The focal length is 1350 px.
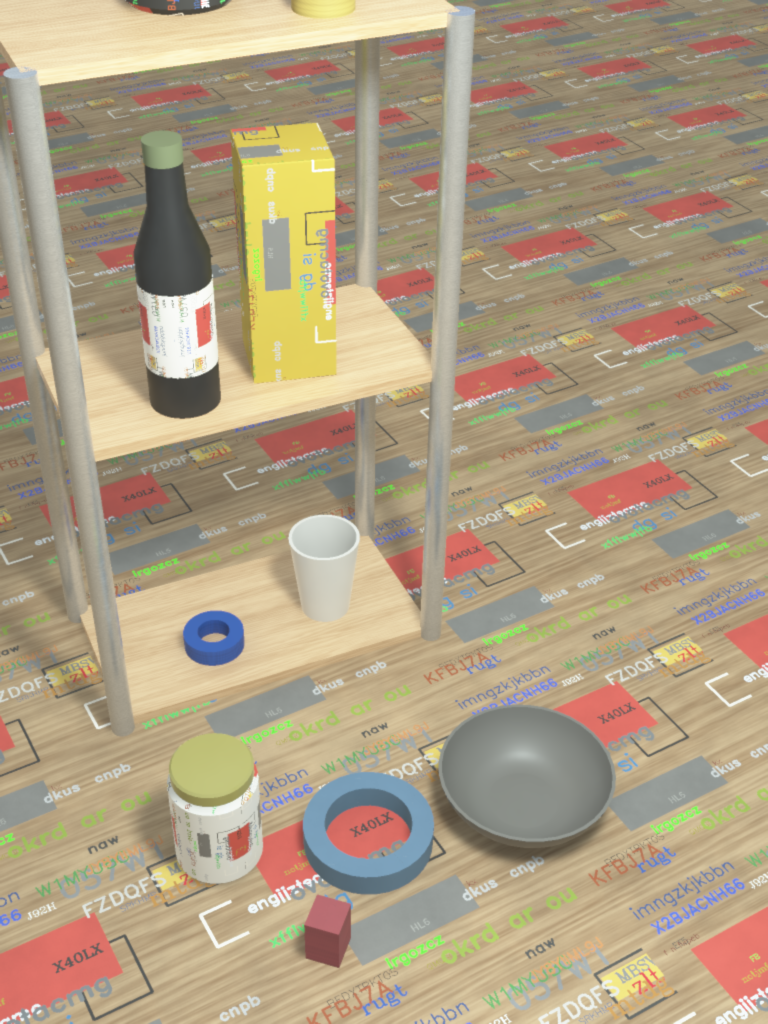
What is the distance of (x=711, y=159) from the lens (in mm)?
2308

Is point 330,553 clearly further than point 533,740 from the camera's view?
Yes

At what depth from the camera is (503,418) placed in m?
1.693

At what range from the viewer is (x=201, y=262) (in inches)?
41.21

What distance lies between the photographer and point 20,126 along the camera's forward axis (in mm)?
900

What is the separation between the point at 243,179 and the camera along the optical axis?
3.433 feet

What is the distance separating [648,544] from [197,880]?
2.096 ft

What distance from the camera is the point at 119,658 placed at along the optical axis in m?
1.214

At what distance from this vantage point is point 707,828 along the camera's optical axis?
119.8 centimetres

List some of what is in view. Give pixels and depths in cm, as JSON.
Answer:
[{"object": "bottle", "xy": [175, 289], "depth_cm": 104.7}]

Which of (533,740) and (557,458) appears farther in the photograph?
(557,458)

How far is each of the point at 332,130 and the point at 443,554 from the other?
129.5 cm

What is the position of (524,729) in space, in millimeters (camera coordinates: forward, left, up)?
(1253, -130, -202)

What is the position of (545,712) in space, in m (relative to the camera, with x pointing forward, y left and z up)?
(1.246, -0.149, -0.185)

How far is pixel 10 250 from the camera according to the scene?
1.127m

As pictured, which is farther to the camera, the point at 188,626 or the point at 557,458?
the point at 557,458

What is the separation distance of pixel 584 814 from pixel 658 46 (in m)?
1.995

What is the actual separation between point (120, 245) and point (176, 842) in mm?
1151
